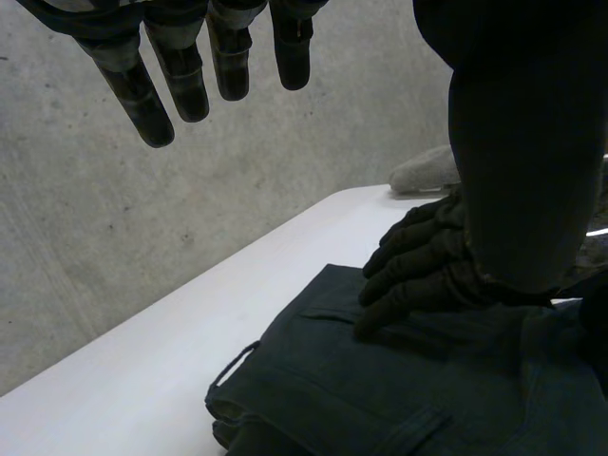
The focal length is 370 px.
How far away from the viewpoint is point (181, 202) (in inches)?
27.50

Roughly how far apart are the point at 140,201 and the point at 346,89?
2.116 feet

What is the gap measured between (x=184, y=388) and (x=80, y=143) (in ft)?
1.41

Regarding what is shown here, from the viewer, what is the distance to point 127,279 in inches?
24.84

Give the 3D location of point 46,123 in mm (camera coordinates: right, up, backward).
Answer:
(-387, 162, -552)

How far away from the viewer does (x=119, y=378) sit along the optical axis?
1.445 feet

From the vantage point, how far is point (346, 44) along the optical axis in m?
1.02

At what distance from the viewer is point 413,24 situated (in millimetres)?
1267

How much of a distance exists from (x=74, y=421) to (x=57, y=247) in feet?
0.92

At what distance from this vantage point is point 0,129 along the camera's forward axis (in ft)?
1.70

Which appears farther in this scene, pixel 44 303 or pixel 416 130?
pixel 416 130

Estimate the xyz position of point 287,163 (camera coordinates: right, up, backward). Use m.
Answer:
(-0.041, 0.159, -0.879)

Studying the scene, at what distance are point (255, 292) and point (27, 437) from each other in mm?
297

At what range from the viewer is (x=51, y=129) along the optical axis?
558 millimetres

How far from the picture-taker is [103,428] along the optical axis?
1.172 ft

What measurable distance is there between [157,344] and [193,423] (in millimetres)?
198

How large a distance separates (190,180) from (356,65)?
0.63m

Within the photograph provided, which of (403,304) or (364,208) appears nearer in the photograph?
(403,304)

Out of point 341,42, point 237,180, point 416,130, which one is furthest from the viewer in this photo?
point 416,130

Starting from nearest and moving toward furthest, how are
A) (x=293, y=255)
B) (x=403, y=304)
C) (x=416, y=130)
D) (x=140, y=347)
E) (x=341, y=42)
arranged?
(x=403, y=304)
(x=140, y=347)
(x=293, y=255)
(x=341, y=42)
(x=416, y=130)

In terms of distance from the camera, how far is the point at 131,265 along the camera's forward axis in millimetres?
636

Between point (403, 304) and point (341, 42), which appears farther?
point (341, 42)

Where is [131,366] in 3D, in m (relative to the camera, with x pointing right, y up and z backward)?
(-0.214, -0.167, -0.458)
